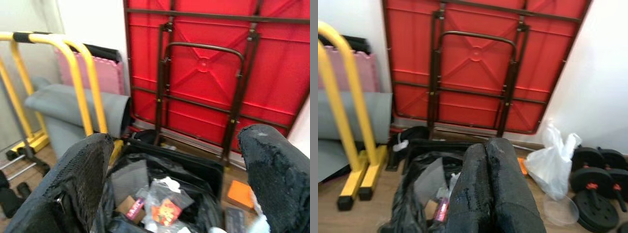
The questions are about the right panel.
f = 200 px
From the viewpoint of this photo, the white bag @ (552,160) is 109 centimeters away.
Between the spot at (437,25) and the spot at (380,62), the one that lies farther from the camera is the spot at (380,62).
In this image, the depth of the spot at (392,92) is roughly 106 centimeters.
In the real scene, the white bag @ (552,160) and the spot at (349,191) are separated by 103 centimeters, point to point.
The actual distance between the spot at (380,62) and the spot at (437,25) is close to 41 centimeters.
